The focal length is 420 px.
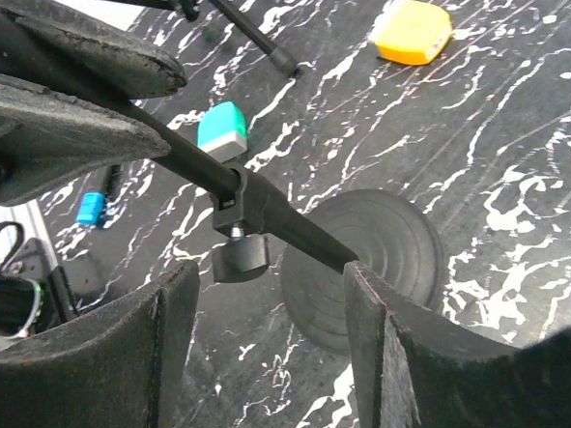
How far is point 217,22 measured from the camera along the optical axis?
0.488 m

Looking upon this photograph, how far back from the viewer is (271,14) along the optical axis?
17.40 inches

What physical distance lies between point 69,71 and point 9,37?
0.014m

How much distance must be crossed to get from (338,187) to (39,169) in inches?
8.66

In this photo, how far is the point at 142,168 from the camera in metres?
0.458

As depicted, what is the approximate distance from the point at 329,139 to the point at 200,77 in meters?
0.203

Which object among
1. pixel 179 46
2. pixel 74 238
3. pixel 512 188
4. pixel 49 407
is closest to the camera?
pixel 49 407

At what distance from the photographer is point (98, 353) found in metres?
0.071

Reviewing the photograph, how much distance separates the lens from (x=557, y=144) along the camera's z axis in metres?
0.247

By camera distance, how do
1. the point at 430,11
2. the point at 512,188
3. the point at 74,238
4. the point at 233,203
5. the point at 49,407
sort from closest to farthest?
1. the point at 49,407
2. the point at 233,203
3. the point at 512,188
4. the point at 430,11
5. the point at 74,238

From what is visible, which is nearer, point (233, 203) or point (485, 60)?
point (233, 203)

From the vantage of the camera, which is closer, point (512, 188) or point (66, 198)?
point (512, 188)

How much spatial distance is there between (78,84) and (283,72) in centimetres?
30.1

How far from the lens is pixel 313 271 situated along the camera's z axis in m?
0.284

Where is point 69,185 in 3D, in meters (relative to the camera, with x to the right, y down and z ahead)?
(-0.272, -0.036, 0.529)

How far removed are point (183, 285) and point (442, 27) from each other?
0.899 ft

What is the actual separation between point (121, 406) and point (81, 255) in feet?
1.390

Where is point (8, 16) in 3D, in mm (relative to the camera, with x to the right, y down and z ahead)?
(-62, -44, 93)

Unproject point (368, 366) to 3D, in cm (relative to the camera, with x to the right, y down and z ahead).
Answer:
(2.1, 3.8, 10.3)

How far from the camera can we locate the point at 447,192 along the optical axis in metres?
0.272

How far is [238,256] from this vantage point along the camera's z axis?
0.157 meters

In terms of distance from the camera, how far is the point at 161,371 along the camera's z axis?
105 mm

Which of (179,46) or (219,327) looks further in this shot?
(179,46)
